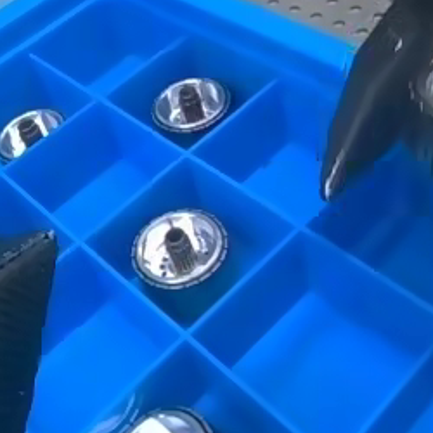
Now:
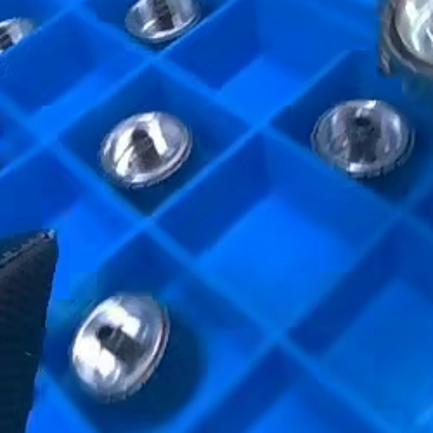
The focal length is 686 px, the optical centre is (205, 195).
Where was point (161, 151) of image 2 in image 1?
[197, 251]
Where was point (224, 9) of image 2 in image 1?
[254, 99]
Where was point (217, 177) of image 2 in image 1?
[257, 280]
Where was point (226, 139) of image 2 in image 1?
[263, 237]
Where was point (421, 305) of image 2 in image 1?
out of view
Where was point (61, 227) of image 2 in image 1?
[94, 331]
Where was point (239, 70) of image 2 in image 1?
[271, 159]
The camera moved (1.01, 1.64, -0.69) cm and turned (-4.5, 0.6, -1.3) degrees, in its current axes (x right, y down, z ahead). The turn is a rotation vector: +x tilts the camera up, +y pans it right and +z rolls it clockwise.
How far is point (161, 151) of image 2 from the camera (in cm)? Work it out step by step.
In image 1: (197, 251)
Lens distortion: small
Corrected for the turn = (197, 251) rotated by (4.5, -0.6, 1.3) degrees = (189, 197)
Disparity in y = 197 - 151 = 46 px
Pixels from centre = 197 - 195 = 2 px
Depth = (focal length * move down - pixels from centre * move ahead) / disparity = (686 * 1.64 - 2 * (-0.69)) / 46 = (1125.04 - (-1.38)) / 46 = 1126.42 / 46 = 24.5 cm
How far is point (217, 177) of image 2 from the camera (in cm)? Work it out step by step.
In image 1: (257, 280)
Lens distortion: small
Corrected for the turn = (257, 280) rotated by (4.5, -0.6, 1.3) degrees = (248, 227)
Disparity in y = 227 - 177 = 50 px
Pixels from centre = 227 - 195 = 32 px
Depth = (focal length * move down - pixels from centre * move ahead) / disparity = (686 * 1.64 - 32 * (-0.69)) / 50 = (1125.04 - (-22.08)) / 50 = 1147.12 / 50 = 22.9 cm
